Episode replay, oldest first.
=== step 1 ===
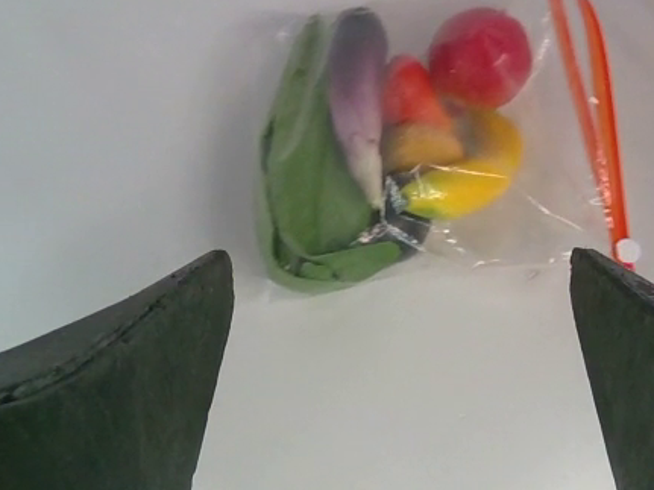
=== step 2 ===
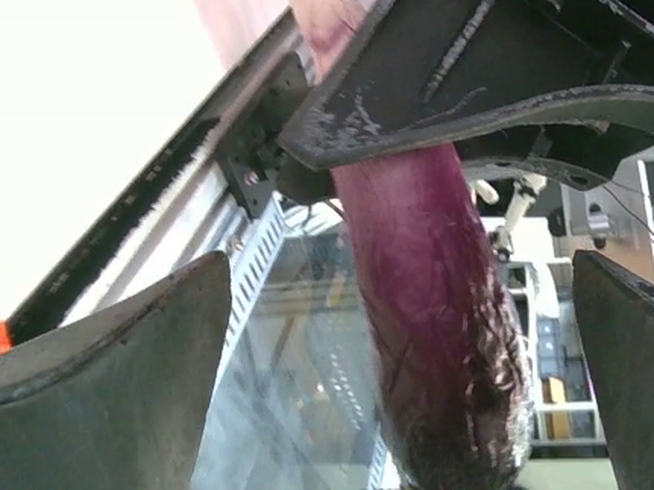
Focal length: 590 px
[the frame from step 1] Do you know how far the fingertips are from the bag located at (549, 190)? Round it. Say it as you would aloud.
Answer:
Thirty-four centimetres
